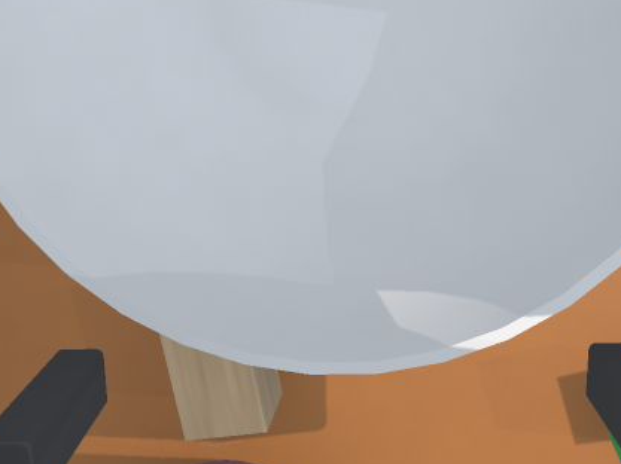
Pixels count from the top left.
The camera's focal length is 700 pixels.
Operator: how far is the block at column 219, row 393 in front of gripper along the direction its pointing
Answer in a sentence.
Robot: Measured along the approach axis, the fingertips are short of the block at column 219, row 393 by 2.8 centimeters.
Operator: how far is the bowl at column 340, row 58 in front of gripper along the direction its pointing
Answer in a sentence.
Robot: Measured along the approach axis, the fingertips are short of the bowl by 4.0 centimeters.
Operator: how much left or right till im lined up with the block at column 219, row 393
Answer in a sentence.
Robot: For the fingers to line up with the block at column 219, row 393, the hand should shift 3.5 centimeters to the left.
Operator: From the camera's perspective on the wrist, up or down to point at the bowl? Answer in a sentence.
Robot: Pointing the TCP at the bowl means moving it in the image up.
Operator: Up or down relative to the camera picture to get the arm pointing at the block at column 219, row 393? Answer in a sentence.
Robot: To be aimed dead at the block at column 219, row 393, I should move in my camera view down.
